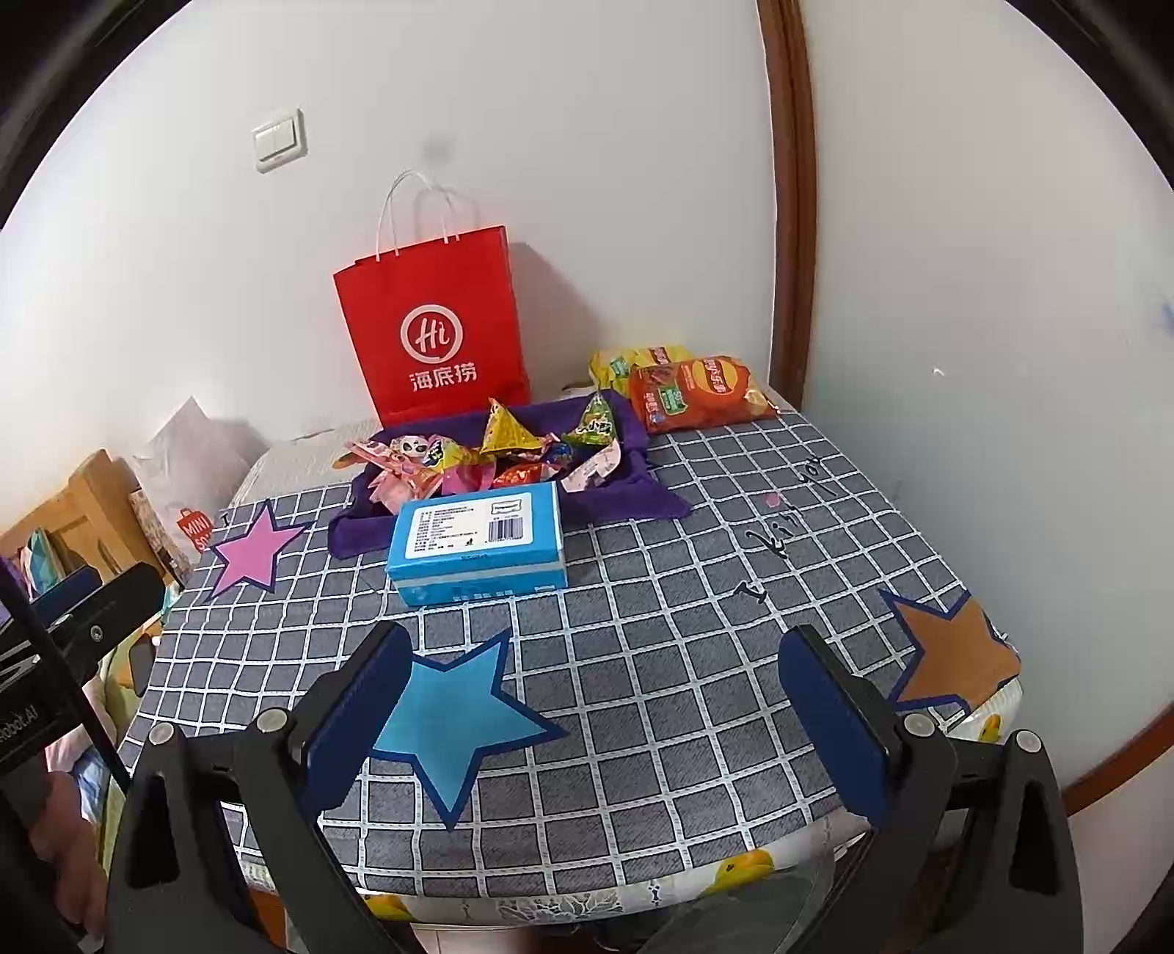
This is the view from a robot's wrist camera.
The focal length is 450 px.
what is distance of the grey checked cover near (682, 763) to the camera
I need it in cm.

26.8cm

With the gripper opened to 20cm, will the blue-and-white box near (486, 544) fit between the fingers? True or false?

true

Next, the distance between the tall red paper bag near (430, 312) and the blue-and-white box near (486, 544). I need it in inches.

13.4in

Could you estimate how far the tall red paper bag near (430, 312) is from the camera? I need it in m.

0.520m

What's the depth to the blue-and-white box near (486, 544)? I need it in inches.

14.5in

